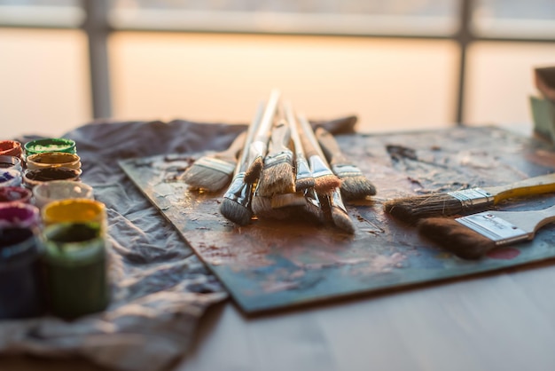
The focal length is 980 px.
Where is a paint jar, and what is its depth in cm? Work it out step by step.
Position in the image: (75, 269)
Edge pixels: (73, 223), (78, 316)
Size in the image = sqrt((78 - 73)**2 + (316 - 223)**2) = 93 px
Real size ~ 5.7 cm
Depth = focal length * real size / size in the image = 980 * 5.7 / 93 = 60.1 cm
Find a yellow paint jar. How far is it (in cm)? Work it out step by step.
Position in the image: (74, 212)
Edge pixels: (41, 212), (105, 212)
Size in the image = 105 - 41 = 64 px
Real size ~ 4.2 cm
Depth = focal length * real size / size in the image = 980 * 4.2 / 64 = 64.3 cm
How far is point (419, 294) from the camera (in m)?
0.655
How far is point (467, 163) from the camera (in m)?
0.892
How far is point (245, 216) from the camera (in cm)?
72.9
